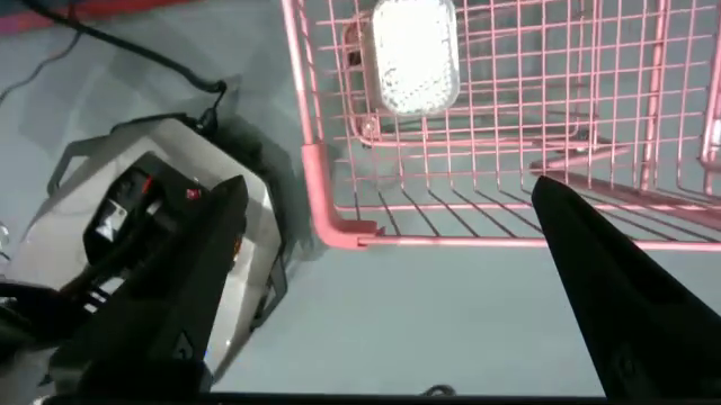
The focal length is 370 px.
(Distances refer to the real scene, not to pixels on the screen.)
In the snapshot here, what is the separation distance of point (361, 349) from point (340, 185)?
1.743 feet

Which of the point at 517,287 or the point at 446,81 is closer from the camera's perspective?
the point at 446,81

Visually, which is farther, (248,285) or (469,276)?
(469,276)

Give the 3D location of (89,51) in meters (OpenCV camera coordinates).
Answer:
(-0.679, -0.389, 0.951)

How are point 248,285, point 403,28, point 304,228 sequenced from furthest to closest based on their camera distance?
point 304,228 > point 248,285 > point 403,28

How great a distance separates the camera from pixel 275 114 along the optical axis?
97.3 cm

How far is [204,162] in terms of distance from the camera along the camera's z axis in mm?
794

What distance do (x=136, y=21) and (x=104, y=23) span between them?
77mm

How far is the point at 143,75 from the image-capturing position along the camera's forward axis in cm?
95.4

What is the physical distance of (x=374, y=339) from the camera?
1.142 meters

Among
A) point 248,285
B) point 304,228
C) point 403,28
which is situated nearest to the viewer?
point 403,28

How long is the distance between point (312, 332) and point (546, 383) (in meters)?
0.740

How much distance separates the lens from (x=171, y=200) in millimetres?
831

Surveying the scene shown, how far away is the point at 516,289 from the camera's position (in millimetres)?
1059

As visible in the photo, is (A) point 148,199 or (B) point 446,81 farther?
(A) point 148,199

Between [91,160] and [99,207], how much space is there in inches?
4.54

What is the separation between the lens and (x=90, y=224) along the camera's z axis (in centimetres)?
87.7

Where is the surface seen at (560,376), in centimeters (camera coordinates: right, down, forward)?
(62.9, 53.3, 112.2)

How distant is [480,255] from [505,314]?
0.204 meters

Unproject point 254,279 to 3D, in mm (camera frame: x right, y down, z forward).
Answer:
(-229, 176, 842)

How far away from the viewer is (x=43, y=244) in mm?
873

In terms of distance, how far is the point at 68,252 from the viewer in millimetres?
885

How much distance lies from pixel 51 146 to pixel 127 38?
0.398 m
